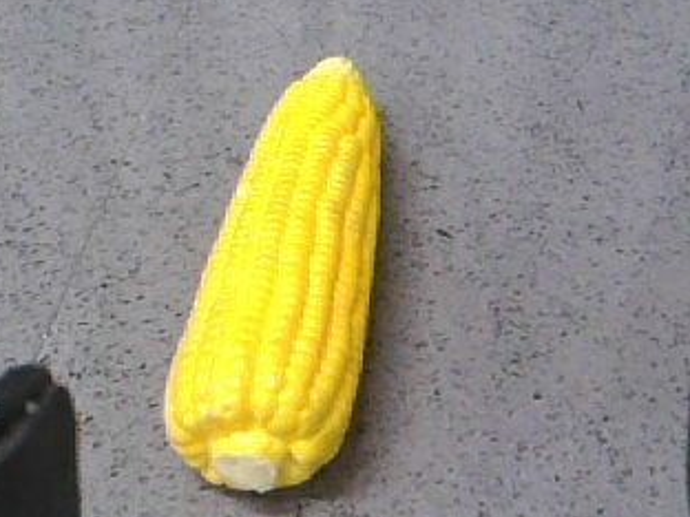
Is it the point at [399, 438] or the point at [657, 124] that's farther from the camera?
The point at [657, 124]
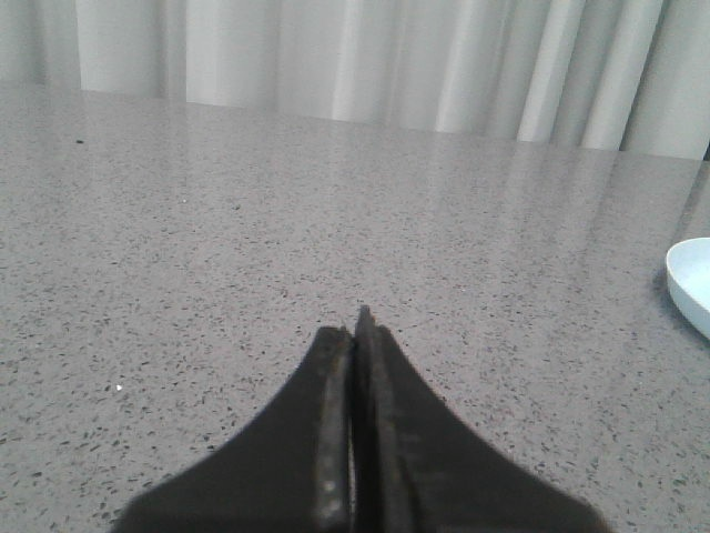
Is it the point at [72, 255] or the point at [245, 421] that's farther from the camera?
The point at [72, 255]
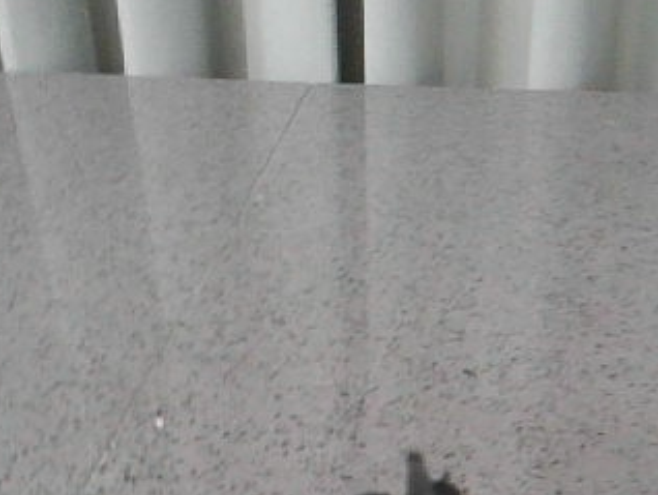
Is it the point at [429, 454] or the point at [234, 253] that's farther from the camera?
The point at [234, 253]
